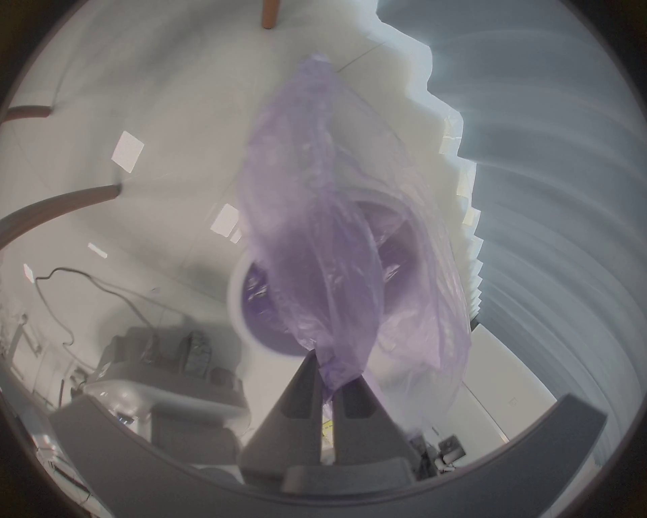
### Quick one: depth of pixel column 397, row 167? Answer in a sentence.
I'd say 386 mm.

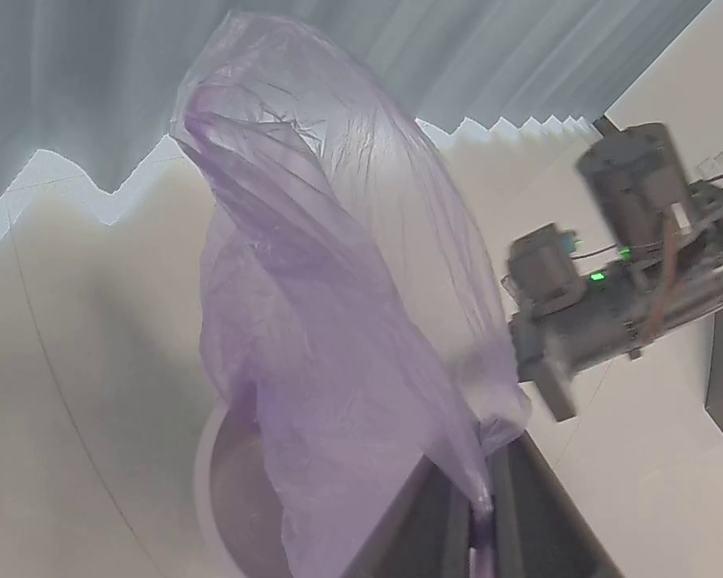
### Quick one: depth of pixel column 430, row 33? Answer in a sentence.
I'd say 689 mm.

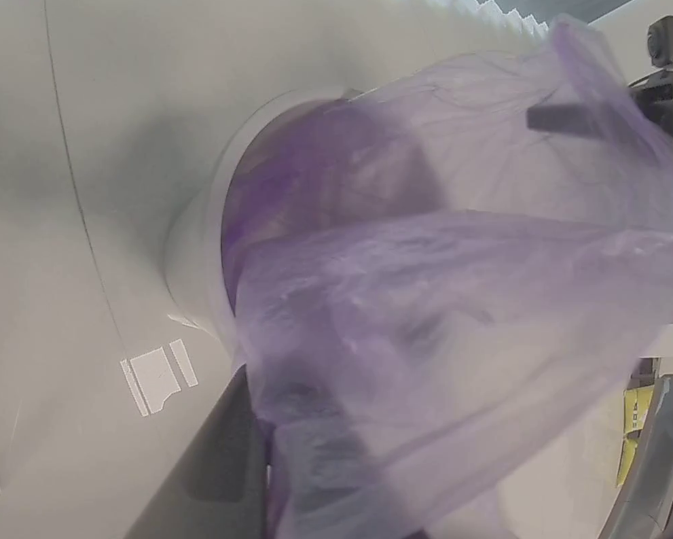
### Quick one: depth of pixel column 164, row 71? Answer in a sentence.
I'd say 369 mm.

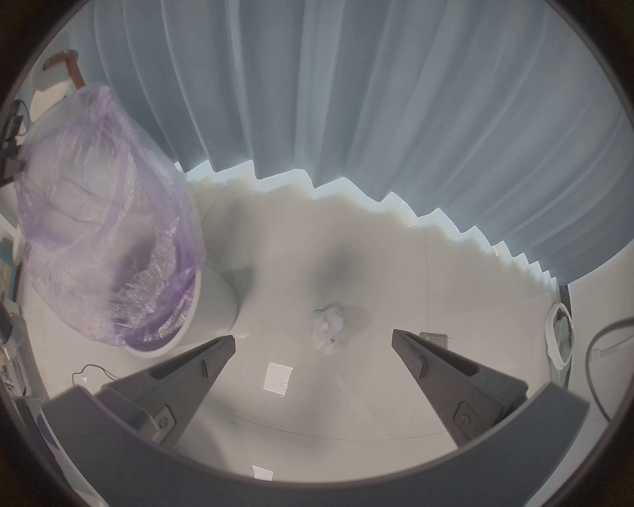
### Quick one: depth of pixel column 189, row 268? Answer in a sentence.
I'd say 219 mm.

